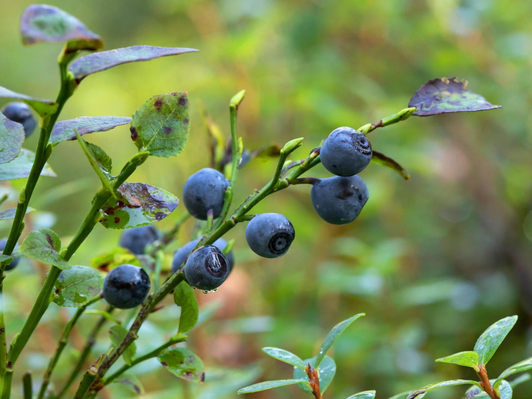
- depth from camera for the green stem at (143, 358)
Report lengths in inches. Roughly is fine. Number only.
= 5
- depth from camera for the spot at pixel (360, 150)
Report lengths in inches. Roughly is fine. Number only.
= 5
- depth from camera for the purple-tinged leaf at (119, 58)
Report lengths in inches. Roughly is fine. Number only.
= 4
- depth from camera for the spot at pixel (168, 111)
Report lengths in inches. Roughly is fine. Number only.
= 5
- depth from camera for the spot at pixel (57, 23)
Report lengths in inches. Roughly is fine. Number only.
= 4
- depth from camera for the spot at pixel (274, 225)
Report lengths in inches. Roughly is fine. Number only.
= 5
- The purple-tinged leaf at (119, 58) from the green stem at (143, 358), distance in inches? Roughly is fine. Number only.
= 2
